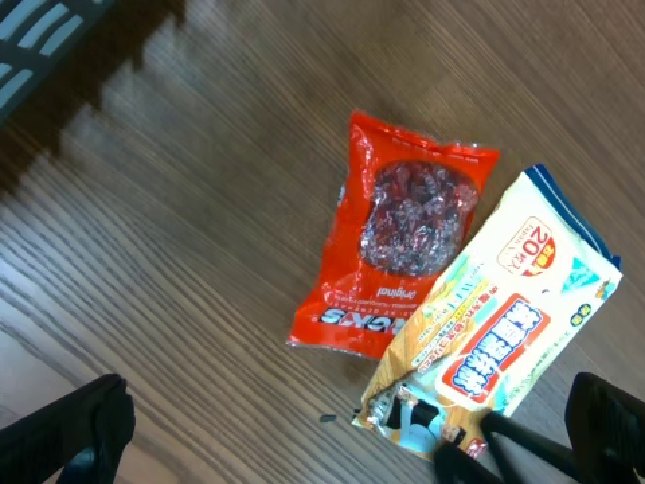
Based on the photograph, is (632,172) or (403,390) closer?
(403,390)

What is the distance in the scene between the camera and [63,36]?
224 mm

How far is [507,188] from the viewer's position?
1.034 feet

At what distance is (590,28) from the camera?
303mm

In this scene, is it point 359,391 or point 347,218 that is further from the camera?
point 359,391

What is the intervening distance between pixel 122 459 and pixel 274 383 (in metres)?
0.12

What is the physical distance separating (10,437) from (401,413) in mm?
255

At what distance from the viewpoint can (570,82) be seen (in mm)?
308

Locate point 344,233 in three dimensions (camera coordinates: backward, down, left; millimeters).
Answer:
(-282, -6, -15)

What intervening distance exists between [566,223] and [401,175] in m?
0.12

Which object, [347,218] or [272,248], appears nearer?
[347,218]

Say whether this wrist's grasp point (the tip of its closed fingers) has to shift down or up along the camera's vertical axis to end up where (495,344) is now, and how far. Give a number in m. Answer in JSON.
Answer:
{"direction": "down", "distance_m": 0.037}

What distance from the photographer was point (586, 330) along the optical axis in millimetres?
349

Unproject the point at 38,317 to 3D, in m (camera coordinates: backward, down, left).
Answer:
(-0.295, 0.050, 0.185)

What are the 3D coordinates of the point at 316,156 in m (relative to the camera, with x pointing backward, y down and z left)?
(-0.297, -0.058, 0.004)

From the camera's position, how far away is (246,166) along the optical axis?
0.959 feet

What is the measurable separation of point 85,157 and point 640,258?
42.1 cm

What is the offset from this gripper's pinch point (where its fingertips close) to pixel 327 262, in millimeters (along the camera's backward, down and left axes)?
(-196, -20, 2)

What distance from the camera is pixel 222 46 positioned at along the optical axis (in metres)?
0.28

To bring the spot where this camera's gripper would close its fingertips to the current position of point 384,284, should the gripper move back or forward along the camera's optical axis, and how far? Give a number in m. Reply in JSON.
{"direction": "forward", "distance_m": 0.191}

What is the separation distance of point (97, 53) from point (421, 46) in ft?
0.67

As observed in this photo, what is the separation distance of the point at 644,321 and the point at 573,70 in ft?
0.72

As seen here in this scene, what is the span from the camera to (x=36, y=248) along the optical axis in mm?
287

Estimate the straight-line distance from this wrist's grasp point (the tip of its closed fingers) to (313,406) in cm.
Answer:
25.3

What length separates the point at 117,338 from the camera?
0.997 ft
